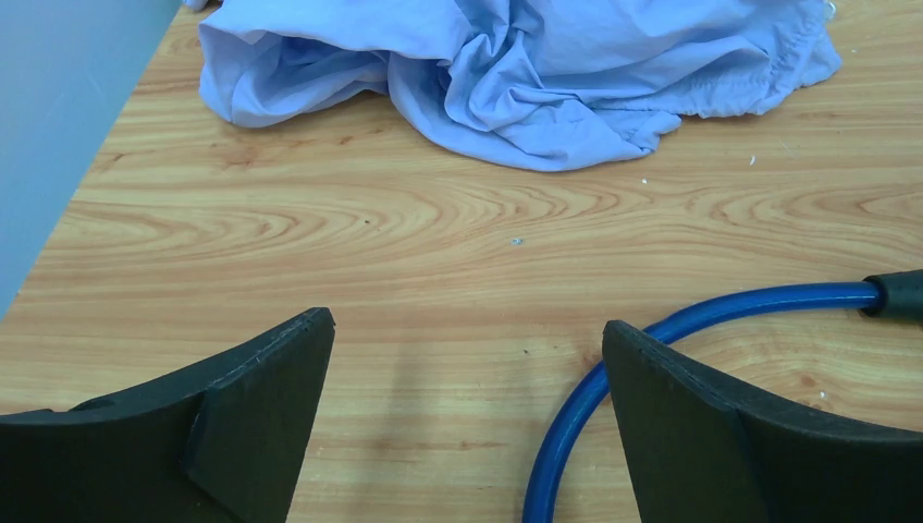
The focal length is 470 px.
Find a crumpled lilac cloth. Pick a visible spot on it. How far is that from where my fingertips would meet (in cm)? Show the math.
Where the fingertips would meet: at (467, 325), depth ≈ 14.9 cm
Crumpled lilac cloth: at (524, 65), depth ≈ 26.7 cm
Ahead = object depth - fingertip depth = 26.7 - 14.9 = 11.8 cm
Right of the fingertips ≈ 3.2 cm
Down from the fingertips ≈ -13.3 cm
Straight-line distance = √(ahead² + right² + down²) = √(11.8² + 3.2² + (-13.3)²) = 18.1 cm
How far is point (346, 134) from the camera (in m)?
0.308
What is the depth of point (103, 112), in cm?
34.2
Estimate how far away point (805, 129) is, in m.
0.277
